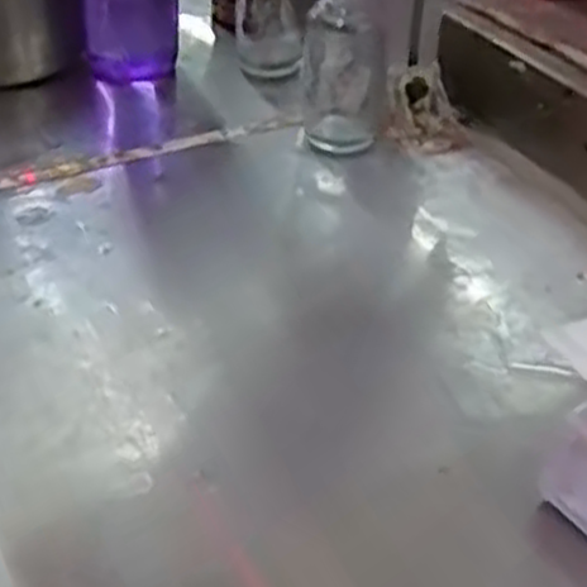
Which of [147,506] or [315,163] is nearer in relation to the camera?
[147,506]

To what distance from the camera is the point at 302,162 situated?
0.656 meters

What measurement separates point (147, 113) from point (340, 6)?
0.163m

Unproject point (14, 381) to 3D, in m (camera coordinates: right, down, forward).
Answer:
(-0.133, 0.042, 0.467)

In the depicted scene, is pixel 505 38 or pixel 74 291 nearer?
pixel 74 291

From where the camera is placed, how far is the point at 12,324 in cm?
49.7

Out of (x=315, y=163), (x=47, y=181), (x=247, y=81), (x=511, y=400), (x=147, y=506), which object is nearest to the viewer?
(x=147, y=506)

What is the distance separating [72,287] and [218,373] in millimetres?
99

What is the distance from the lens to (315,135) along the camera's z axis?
65.9cm

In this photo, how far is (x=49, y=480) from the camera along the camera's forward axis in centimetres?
42.1

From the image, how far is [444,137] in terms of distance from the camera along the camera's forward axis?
2.181 feet

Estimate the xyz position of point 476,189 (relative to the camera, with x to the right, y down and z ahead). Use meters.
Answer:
(0.113, -0.065, 0.630)

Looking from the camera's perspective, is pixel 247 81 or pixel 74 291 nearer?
pixel 74 291

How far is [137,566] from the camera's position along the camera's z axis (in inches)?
15.13

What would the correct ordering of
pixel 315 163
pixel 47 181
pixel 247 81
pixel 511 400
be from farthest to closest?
pixel 247 81
pixel 315 163
pixel 47 181
pixel 511 400

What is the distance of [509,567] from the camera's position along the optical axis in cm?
39.3

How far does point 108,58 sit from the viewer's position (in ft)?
2.357

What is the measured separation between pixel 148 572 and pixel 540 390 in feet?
0.689

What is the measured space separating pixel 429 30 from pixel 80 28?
249mm

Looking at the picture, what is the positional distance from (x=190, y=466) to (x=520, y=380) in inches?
6.64

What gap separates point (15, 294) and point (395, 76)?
0.927 ft

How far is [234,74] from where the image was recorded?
746 mm

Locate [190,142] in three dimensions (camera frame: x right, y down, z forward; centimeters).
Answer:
(-6.8, -10.1, 65.4)
